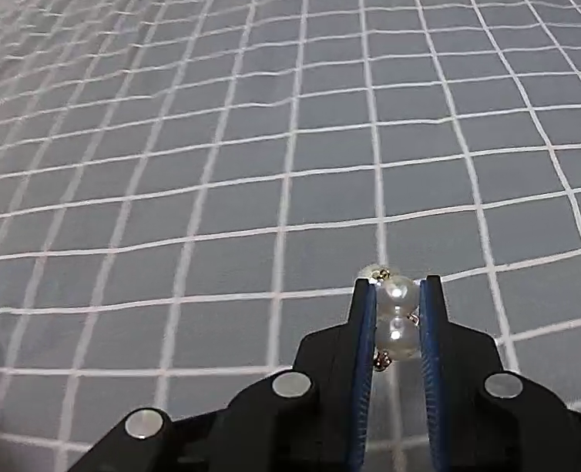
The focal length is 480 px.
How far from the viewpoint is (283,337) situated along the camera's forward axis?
20.6cm

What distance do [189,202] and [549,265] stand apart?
0.19m

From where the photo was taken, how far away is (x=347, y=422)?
7.1cm

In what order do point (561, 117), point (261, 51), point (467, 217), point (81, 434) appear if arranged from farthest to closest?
point (261, 51) > point (561, 117) > point (467, 217) > point (81, 434)

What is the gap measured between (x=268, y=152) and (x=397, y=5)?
19.6 cm

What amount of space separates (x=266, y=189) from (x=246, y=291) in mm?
64

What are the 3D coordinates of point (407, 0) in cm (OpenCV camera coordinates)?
(9.6, -20.5, 36.8)

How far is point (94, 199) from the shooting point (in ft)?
0.94

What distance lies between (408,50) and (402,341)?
270mm

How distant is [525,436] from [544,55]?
0.32m

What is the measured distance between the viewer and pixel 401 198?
9.42 inches

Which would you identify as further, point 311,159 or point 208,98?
point 208,98

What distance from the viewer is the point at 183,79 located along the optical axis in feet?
1.16

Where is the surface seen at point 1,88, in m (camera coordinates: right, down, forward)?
(-0.309, -0.135, 0.408)

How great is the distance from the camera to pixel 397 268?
21.5 centimetres

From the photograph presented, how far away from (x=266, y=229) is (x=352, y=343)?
0.16 m

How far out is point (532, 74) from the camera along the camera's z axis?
0.28m

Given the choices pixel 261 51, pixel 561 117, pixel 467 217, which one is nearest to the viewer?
pixel 467 217

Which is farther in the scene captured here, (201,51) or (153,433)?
(201,51)

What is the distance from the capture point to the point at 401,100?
11.34 inches

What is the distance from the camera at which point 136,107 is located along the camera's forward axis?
13.42 inches

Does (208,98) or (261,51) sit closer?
(208,98)

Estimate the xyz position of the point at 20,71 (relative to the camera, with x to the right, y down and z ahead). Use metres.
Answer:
(-0.293, -0.155, 0.418)
